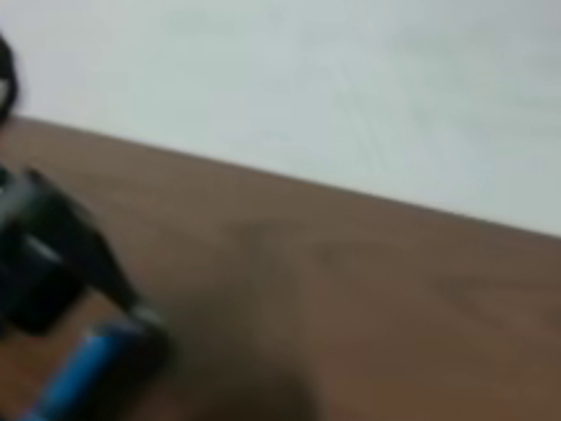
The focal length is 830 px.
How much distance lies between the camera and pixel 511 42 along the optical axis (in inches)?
23.55

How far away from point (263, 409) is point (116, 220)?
31.9 cm

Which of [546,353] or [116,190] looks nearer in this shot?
[546,353]

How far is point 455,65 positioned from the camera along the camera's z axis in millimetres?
637

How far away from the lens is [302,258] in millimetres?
661

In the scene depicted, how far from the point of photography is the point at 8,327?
457mm

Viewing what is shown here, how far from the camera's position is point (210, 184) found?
81.5 centimetres

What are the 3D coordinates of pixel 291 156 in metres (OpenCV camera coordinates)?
(0.014, -0.048, 0.796)

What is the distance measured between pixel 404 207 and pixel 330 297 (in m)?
0.146

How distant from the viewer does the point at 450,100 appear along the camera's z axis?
0.653 m

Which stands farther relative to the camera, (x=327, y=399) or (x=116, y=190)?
(x=116, y=190)

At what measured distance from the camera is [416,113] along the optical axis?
68.0cm

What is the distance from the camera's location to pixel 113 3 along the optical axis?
876mm

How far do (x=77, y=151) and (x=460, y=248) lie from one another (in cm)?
46.4

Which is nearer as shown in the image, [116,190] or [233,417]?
[233,417]

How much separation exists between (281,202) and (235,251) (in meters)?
0.087

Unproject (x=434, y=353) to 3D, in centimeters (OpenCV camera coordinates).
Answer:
(9.8, 9.1, 52.1)

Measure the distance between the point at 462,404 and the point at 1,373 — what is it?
30.3 centimetres

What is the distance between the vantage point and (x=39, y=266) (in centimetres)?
44.4

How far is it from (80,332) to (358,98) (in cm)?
28.7

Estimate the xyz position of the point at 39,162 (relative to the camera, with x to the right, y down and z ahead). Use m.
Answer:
(-0.232, -0.045, 0.925)
